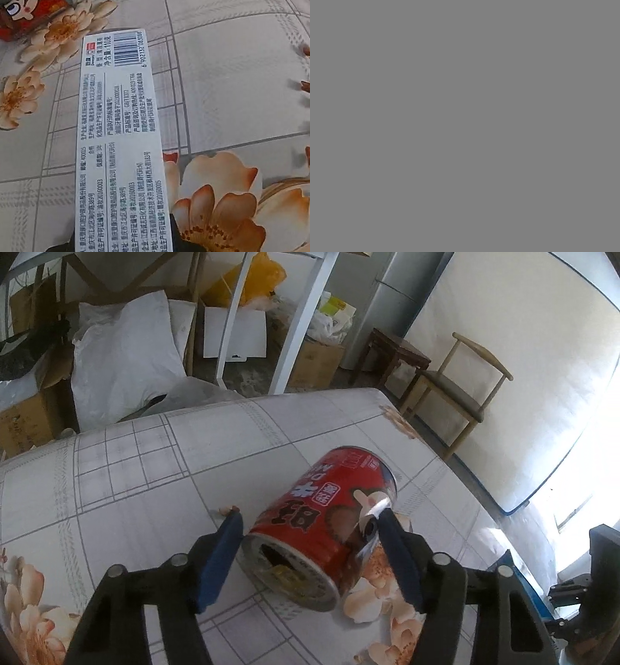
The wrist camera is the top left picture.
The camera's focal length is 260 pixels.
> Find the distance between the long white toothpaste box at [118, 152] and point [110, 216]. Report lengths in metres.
about 0.025 metres
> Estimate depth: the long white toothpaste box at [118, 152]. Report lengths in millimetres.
about 98 millimetres
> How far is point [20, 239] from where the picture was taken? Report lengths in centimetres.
about 14.5 centimetres
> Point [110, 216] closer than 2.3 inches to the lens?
no
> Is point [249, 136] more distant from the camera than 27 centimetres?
no
